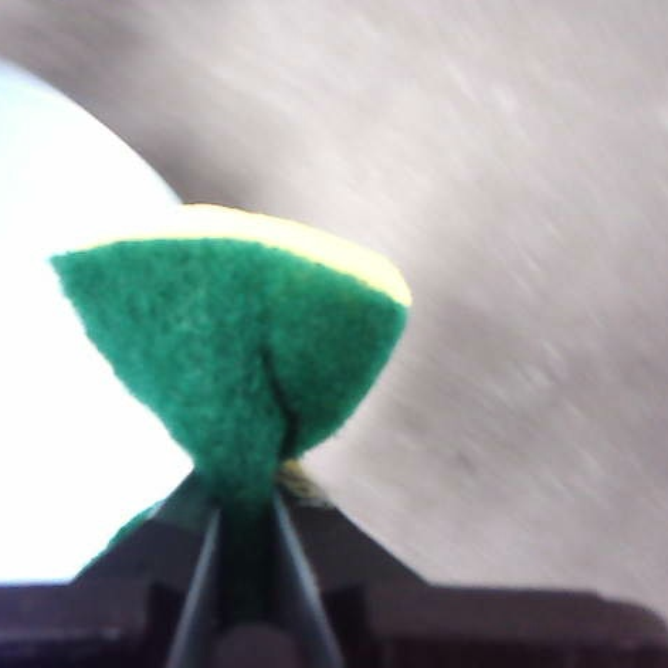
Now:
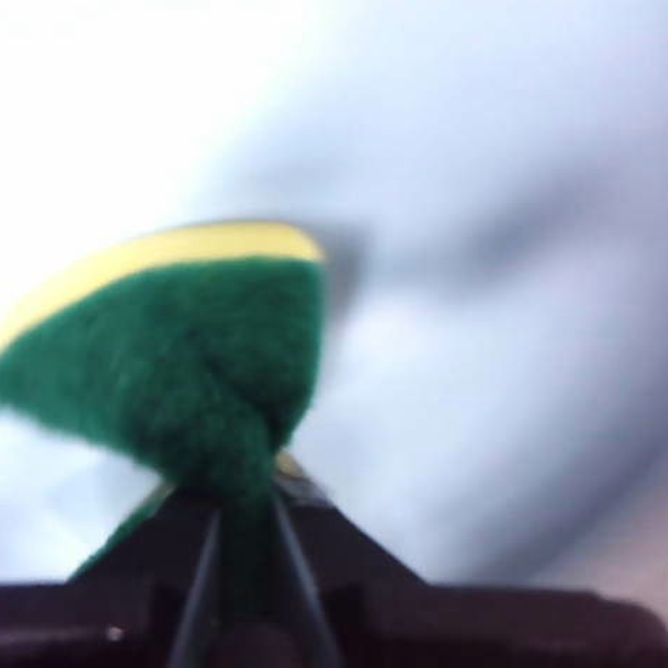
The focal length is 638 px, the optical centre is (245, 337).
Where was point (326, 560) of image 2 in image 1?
on the gripper
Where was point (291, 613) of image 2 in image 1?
on the gripper
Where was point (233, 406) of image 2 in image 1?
moved
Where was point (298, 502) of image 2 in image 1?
on the gripper
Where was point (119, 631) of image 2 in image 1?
on the gripper
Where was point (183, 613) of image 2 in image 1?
on the gripper
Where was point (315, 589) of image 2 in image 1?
on the gripper
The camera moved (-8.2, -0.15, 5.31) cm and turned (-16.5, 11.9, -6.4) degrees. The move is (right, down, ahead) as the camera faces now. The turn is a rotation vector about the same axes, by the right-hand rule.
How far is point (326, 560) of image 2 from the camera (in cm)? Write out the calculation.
Same point in image 1: it moves with the camera, so can't triangulate
Depth ≈ 8.6 cm
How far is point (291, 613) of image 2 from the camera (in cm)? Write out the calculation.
Same point in image 1: it moves with the camera, so can't triangulate
Depth ≈ 8.8 cm
